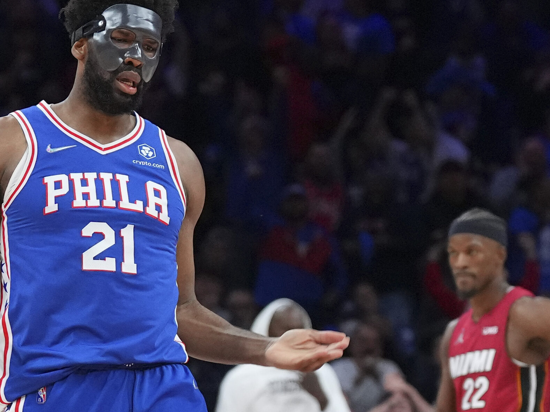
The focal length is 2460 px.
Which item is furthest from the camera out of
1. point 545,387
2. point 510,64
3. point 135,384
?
point 510,64

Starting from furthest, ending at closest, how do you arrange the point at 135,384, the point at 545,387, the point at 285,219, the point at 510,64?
the point at 510,64 > the point at 285,219 > the point at 545,387 > the point at 135,384

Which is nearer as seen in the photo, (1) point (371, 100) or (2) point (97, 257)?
(2) point (97, 257)

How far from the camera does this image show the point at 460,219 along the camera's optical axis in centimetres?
1196

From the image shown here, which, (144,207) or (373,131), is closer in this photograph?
(144,207)

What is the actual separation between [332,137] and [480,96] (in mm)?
1605

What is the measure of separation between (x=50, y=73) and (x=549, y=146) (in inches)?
186

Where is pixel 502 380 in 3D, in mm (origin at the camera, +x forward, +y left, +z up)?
(11128, -1025, -791)

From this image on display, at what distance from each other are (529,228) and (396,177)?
4.74 ft

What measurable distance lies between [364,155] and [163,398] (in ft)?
50.2

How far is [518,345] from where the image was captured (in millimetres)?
11100

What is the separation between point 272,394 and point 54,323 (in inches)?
350

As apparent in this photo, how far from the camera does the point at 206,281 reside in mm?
19815

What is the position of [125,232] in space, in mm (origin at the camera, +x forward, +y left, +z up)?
(7116, 432, -78)

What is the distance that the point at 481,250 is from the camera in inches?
460

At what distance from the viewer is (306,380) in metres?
15.7

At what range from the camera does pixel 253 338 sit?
7371 millimetres

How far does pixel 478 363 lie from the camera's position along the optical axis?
11290 mm

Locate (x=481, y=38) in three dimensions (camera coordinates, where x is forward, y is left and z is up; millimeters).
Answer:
(24671, -2064, 1680)

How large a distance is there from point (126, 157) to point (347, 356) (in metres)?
12.7

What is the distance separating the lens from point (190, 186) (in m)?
7.74

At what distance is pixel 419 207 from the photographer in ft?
68.2
